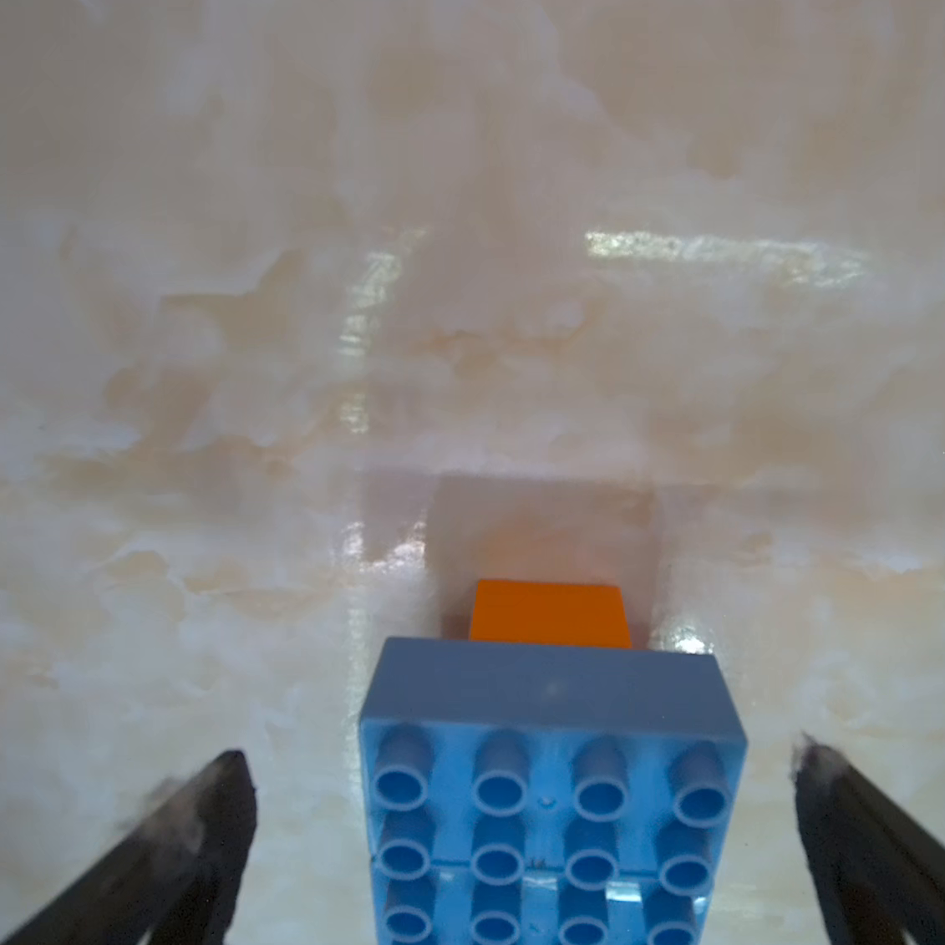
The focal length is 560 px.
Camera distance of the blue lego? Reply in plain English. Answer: The distance from the camera to the blue lego comes out to 3.6 inches.
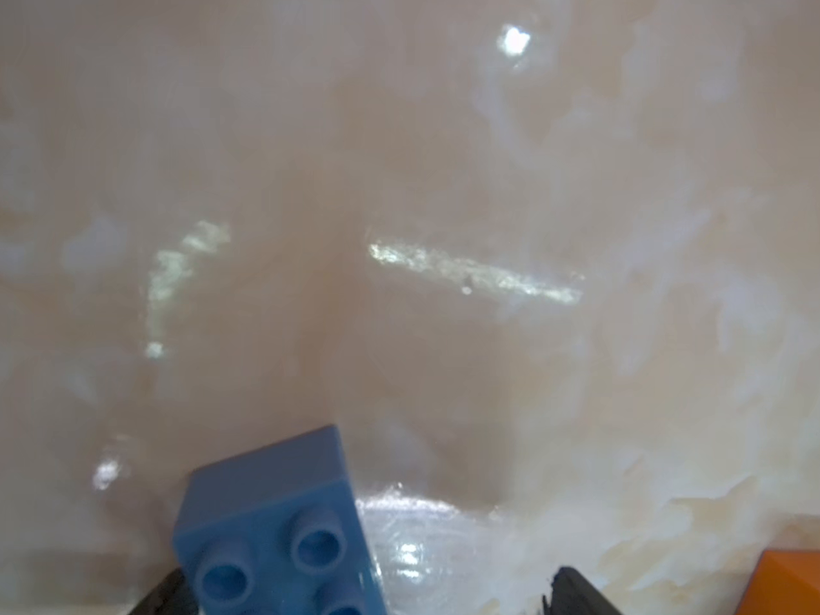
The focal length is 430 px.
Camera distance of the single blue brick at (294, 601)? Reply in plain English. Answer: The distance from the camera to the single blue brick at (294, 601) comes out to 3.1 inches.
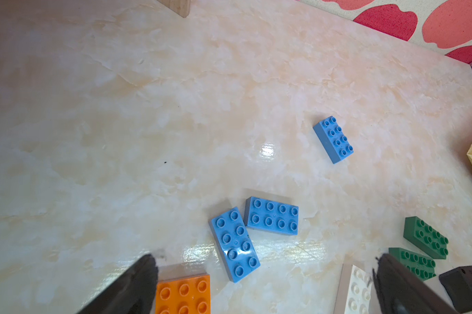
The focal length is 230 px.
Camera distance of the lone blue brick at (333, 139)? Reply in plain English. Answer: The distance from the camera to the lone blue brick at (333, 139) comes out to 14.0 inches.
